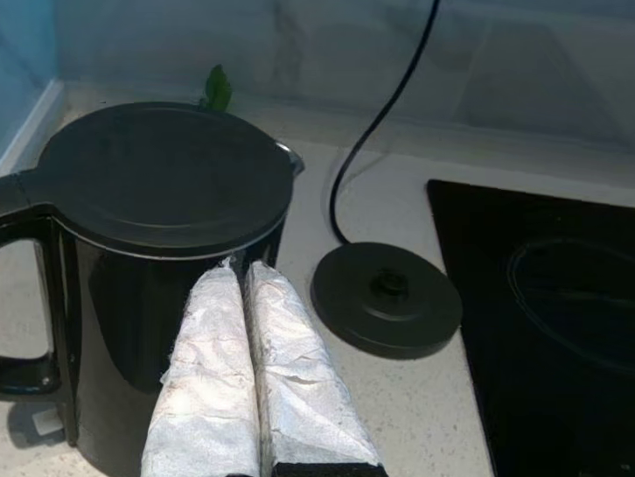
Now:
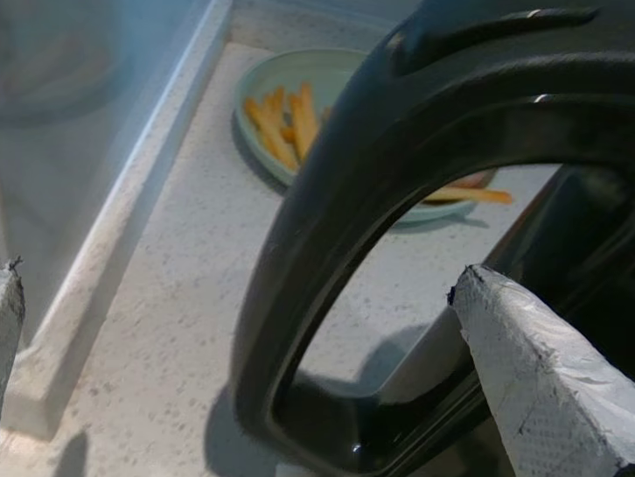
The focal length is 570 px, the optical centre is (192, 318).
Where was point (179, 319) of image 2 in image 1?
[15, 282]
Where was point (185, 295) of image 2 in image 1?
[20, 270]
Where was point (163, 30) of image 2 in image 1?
out of view
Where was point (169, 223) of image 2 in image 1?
hidden
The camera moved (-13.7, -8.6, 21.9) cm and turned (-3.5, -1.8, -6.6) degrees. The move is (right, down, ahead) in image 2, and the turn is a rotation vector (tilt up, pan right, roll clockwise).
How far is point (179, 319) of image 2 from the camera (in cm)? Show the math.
In image 1: (15, 282)
Lens distortion: small
Without the rotation = (15, 282) rotated by (3.5, 1.8, 6.6) degrees = (41, 228)
Disparity in x = 41 - 179 = -138 px
Pixels from centre = 41 - 192 = -151 px
Depth = (focal length × move right - pixels from centre × move ahead) / disparity = (570 × (-13.7) - (-151) × 21.9) / (-138) = (-7809 - (-3306.9)) / (-138) = -4502.1 / (-138) = 32.6 cm
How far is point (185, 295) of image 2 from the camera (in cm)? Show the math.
In image 1: (20, 270)
Lens distortion: small
Without the rotation = (20, 270) rotated by (3.5, 1.8, 6.6) degrees = (47, 217)
Disparity in x = 47 - 185 = -138 px
Pixels from centre = 47 - 192 = -145 px
Depth = (focal length × move right - pixels from centre × move ahead) / disparity = (570 × (-13.7) - (-145) × 21.9) / (-138) = (-7809 - (-3175.5)) / (-138) = -4633.5 / (-138) = 33.6 cm
